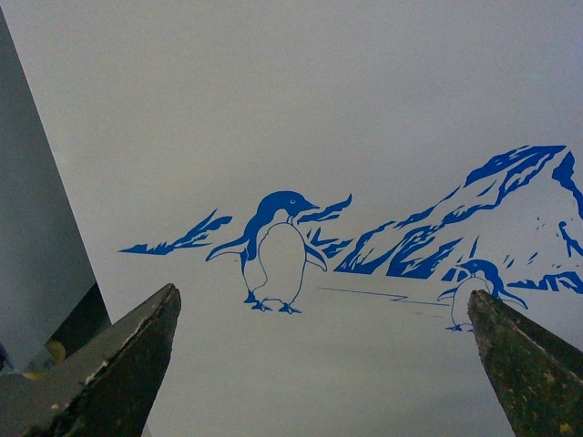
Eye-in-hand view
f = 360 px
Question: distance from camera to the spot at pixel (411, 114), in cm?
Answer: 23.5 cm

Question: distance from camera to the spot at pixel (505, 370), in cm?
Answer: 8.6 cm

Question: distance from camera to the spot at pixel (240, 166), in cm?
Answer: 26.8 cm

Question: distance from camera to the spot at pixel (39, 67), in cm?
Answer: 25.0 cm

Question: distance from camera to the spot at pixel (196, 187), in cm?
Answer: 28.2 cm

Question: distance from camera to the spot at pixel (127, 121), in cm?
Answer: 26.2 cm

